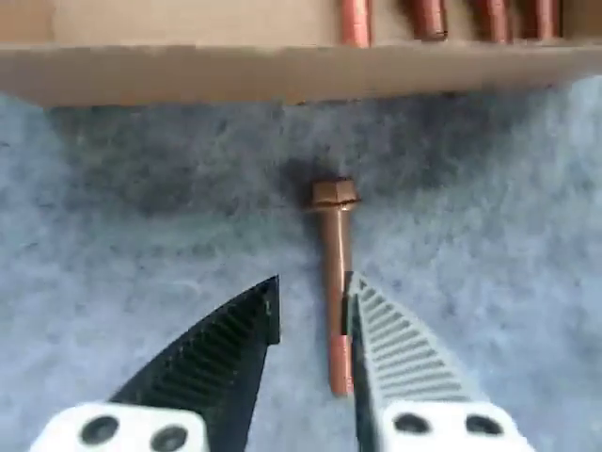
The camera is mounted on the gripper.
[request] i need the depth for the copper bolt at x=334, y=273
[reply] 13.8 cm
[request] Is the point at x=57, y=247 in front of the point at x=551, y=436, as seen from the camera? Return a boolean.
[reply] true
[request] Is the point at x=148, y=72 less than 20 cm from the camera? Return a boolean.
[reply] true
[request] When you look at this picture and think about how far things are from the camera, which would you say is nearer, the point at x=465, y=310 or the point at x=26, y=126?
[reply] the point at x=26, y=126
